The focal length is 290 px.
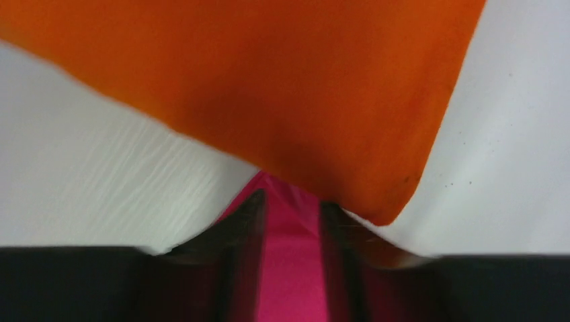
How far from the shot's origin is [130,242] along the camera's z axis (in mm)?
180

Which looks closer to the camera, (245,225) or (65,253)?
(65,253)

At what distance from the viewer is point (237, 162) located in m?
0.181

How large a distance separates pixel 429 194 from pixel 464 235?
4.3cm

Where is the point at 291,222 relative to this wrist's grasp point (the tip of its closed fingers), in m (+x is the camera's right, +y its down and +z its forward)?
(0.001, 0.020, 0.039)

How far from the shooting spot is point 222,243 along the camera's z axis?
82mm

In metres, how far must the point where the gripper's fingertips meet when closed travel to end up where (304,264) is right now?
0.068

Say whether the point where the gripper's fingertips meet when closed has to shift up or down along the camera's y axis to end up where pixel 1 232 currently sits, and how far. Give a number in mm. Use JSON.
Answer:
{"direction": "down", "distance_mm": 23}

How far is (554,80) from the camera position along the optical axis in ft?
0.652

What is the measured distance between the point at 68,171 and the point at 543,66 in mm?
313

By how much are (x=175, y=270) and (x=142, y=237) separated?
161 millimetres

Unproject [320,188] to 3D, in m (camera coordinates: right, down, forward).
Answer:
(0.015, 0.013, 0.141)

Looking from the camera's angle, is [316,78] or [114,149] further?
[114,149]

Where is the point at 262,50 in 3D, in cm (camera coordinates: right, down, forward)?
(-1.2, -4.9, 12.9)

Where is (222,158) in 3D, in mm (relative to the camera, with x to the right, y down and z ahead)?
(-42, -1, 180)

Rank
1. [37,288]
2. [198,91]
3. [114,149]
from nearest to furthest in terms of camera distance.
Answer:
1. [37,288]
2. [198,91]
3. [114,149]

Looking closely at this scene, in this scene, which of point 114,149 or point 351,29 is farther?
point 114,149

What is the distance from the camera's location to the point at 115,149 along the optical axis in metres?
0.171

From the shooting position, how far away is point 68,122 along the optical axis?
0.166 metres

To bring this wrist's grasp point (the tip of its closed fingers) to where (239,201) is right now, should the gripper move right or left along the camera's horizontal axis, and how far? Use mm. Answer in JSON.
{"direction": "left", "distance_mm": 32}

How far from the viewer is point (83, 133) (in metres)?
0.168

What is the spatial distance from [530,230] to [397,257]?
214 mm

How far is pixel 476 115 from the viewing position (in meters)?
0.195

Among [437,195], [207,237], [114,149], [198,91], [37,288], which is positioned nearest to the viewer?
[37,288]

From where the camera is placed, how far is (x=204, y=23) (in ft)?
0.409

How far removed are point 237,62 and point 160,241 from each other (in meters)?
0.123

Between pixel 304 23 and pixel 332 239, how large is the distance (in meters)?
0.094
